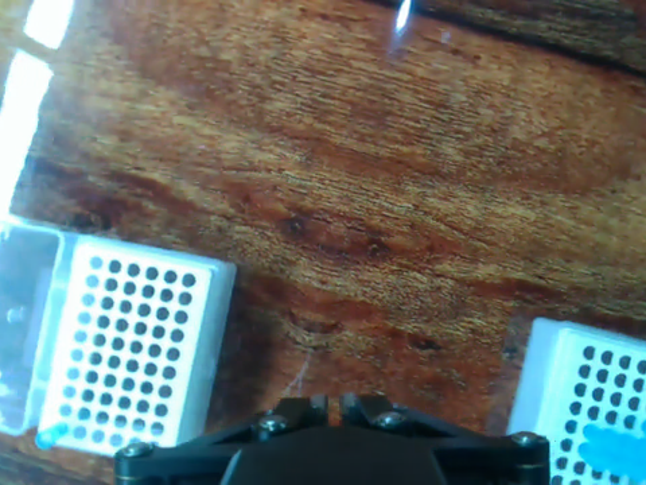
Who is nearer to the camera, pixel (121, 301) or pixel (279, 190)?
(1) pixel (121, 301) (2) pixel (279, 190)
-> (1) pixel (121, 301)
Who is nearer to the camera, pixel (276, 28) or pixel (182, 384)?
(1) pixel (276, 28) (2) pixel (182, 384)
-> (2) pixel (182, 384)
From the camera's point of view, is pixel (524, 218) more than 85 cm away?
(1) No (2) Yes
-> (1) No
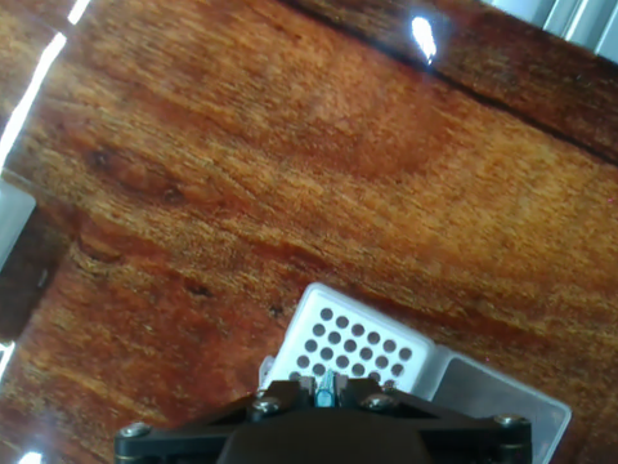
Who is nearer to the camera, pixel (304, 340) or pixel (271, 151)?
(1) pixel (271, 151) (2) pixel (304, 340)
-> (2) pixel (304, 340)
From the camera's point of view, is pixel (243, 392) more than 30 cm away?
(1) No (2) Yes
-> (2) Yes
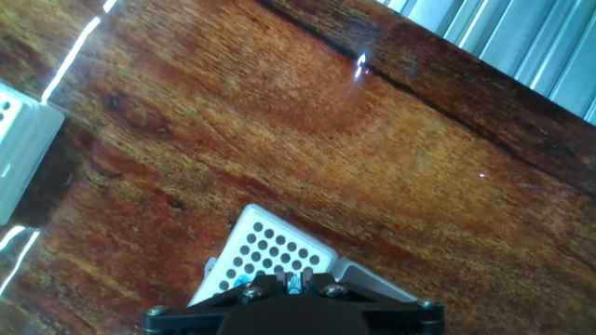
From the camera's point of view, is pixel (80, 248) more than 66 cm away?
(1) Yes (2) No
-> (2) No
